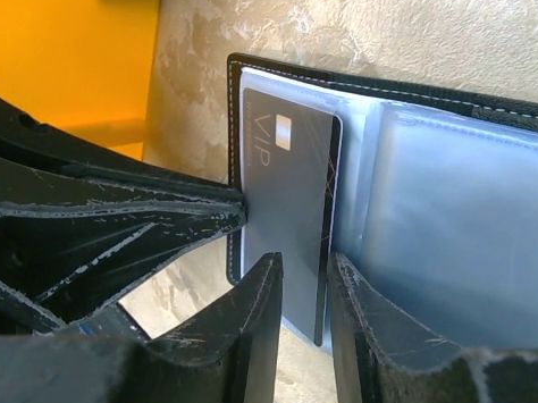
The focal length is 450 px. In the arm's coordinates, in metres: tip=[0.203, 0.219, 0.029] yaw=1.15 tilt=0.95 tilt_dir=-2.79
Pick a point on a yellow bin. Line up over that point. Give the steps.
Yellow bin: pixel (45, 17)
Where the gripper would land: (318, 256)
Gap right in the picture ≈ -0.094 m
Gap up in the picture ≈ 0.083 m
Picture right, in the arm's axes = (cos(yaw), sin(yaw)) = (cos(1.15), sin(1.15)) = (0.408, 0.913)
Picture up, in the arm's axes = (-sin(yaw), cos(yaw)) = (-0.913, 0.408)
Move = gap right × picture right + gap up × picture up = -0.094 × (0.408, 0.913) + 0.083 × (-0.913, 0.408) = (-0.114, -0.052) m
Goal = tip + move = (0.203, 0.219) + (-0.114, -0.052) = (0.089, 0.167) m
Distance to move = √((-0.114)² + (-0.052)²) = 0.125 m
Lined up to begin with (within 0.02 m)? 0.125 ≥ 0.02, so no
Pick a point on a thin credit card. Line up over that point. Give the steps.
Thin credit card: pixel (291, 140)
Where the gripper would land: (318, 256)
Gap right in the picture ≈ -0.011 m
Gap up in the picture ≈ 0.040 m
Picture right, in the arm's axes = (cos(yaw), sin(yaw)) = (cos(1.15), sin(1.15)) = (0.408, 0.913)
Picture up, in the arm's axes = (-sin(yaw), cos(yaw)) = (-0.913, 0.408)
Move = gap right × picture right + gap up × picture up = -0.011 × (0.408, 0.913) + 0.040 × (-0.913, 0.408) = (-0.041, 0.006) m
Goal = tip + move = (0.203, 0.219) + (-0.041, 0.006) = (0.162, 0.225) m
Distance to move = √((-0.041)² + 0.006²) = 0.041 m
Lined up to begin with (within 0.02 m)? 0.041 ≥ 0.02, so no
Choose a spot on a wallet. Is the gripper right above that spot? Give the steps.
Wallet: pixel (499, 218)
Where the gripper would land: (318, 256)
Gap right in the picture ≈ 0.060 m
Gap up in the picture ≈ 0.026 m
Picture right, in the arm's axes = (cos(yaw), sin(yaw)) = (cos(1.15), sin(1.15)) = (0.408, 0.913)
Picture up, in the arm's axes = (-sin(yaw), cos(yaw)) = (-0.913, 0.408)
Move = gap right × picture right + gap up × picture up = 0.060 × (0.408, 0.913) + 0.026 × (-0.913, 0.408) = (0.001, 0.065) m
Goal = tip + move = (0.203, 0.219) + (0.001, 0.065) = (0.204, 0.284) m
Distance to move = √(0.001² + 0.065²) = 0.065 m
Lined up (within 0.02 m)? 0.065 ≥ 0.02, so no
